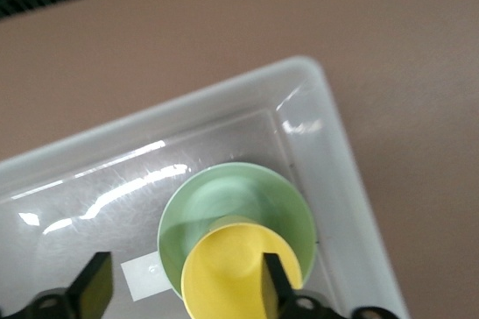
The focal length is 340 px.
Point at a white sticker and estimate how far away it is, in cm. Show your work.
Position in the image: (144, 279)
Edge pixels: (139, 257), (152, 295)
Span in pixels = sqrt((152 - 139)^2 + (295 - 257)^2) = 40 px
Real span: about 3.6 cm
Depth = focal length * real span / span in pixels = 340 * 3.6 / 40 = 30.6 cm
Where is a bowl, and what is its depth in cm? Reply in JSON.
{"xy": [231, 196], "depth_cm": 29.9}
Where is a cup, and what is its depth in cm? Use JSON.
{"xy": [231, 293], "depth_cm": 25.2}
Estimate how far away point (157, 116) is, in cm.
21.1
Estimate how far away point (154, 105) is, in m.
0.302
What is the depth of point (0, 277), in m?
0.298
